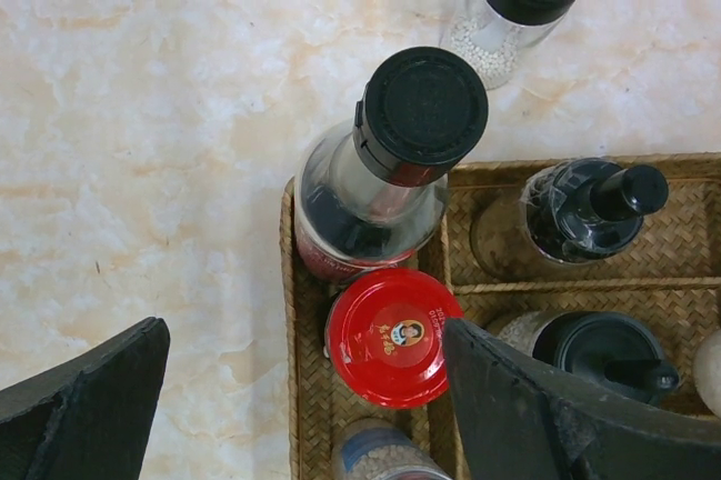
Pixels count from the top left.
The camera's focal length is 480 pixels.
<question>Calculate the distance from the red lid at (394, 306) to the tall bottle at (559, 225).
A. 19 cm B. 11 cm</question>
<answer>B</answer>
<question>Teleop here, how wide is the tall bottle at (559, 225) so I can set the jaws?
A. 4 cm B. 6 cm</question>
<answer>B</answer>
